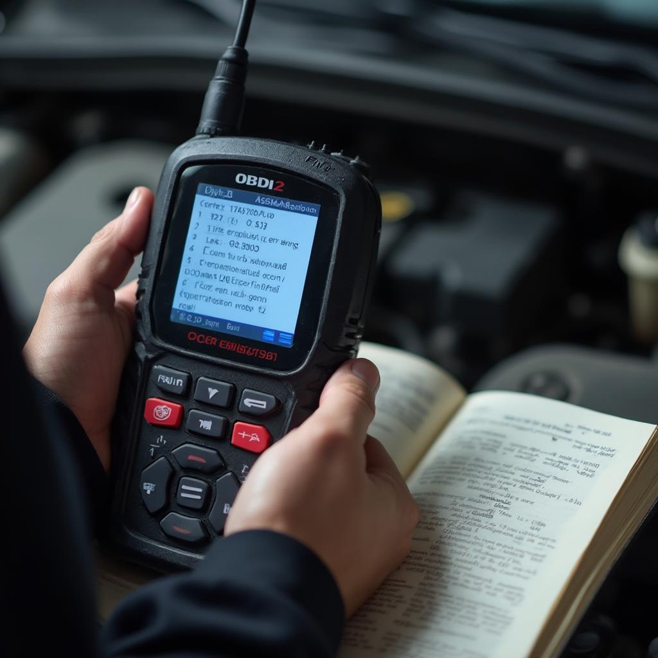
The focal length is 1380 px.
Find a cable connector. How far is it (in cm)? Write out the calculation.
Location: (225, 95)
Endpoints: (214, 136), (239, 46)
Size in pixels = sqrt((239 - 214)**2 + (136 - 46)**2) = 93 px
Real size ~ 4.8 cm
Distance from the camera = focal length * real size / size in pixels = 1380 * 4.8 / 93 = 71.2 cm
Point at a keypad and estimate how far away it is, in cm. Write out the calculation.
Location: (203, 455)
Endpoints: (178, 540), (218, 378)
Size in pixels = sqrt((218 - 178)**2 + (540 - 378)**2) = 167 px
Real size ~ 8.0 cm
Distance from the camera = focal length * real size / size in pixels = 1380 * 8.0 / 167 = 66.1 cm
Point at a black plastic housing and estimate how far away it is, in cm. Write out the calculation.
Location: (220, 365)
Endpoints: (124, 550), (331, 155)
Size in pixels = sqrt((331 - 124)**2 + (550 - 155)**2) = 446 px
Real size ~ 21.4 cm
Distance from the camera = focal length * real size / size in pixels = 1380 * 21.4 / 446 = 66.2 cm
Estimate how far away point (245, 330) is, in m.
0.68
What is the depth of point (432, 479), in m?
0.68
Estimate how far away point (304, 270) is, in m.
0.67
